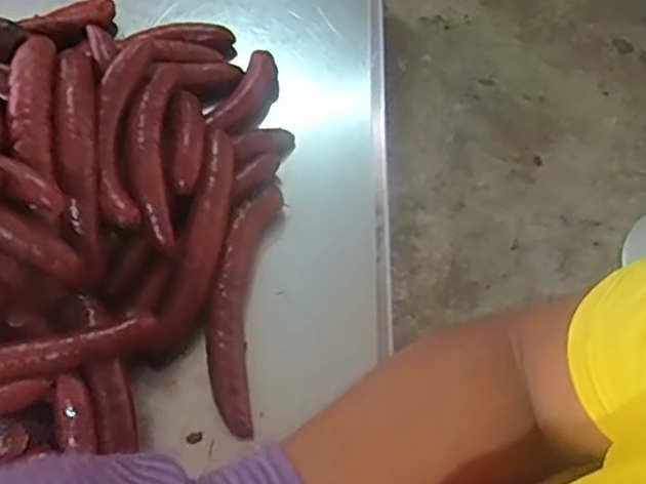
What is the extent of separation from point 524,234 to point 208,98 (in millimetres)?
1092

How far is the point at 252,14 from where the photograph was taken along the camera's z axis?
36.43 inches

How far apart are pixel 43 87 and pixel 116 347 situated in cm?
25.6

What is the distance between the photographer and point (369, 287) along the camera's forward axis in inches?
29.65

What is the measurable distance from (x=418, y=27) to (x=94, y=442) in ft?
5.363

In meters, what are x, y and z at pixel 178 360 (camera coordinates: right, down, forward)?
(-0.151, 0.124, 0.725)

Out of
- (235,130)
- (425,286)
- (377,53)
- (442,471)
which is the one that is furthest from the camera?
(425,286)

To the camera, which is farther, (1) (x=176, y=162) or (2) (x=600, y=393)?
(1) (x=176, y=162)

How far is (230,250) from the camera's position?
733mm

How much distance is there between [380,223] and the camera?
0.791 metres

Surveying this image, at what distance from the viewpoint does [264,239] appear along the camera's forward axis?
0.764 meters

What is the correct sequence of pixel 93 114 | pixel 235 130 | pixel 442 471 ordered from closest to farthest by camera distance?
1. pixel 442 471
2. pixel 93 114
3. pixel 235 130

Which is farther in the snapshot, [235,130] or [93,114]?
[235,130]

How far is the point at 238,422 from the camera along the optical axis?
68.3 centimetres

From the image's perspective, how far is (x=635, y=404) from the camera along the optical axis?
32.2 cm

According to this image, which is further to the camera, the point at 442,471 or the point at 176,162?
the point at 176,162

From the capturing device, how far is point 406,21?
197.8 cm

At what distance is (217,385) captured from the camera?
2.244ft

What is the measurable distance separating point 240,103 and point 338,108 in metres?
0.143

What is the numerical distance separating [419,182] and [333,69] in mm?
885

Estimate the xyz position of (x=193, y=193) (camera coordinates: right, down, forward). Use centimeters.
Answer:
(-13.5, -5.1, 72.1)

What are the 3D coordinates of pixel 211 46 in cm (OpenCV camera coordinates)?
(-13.9, -24.4, 86.4)

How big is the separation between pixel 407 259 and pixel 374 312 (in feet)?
3.042
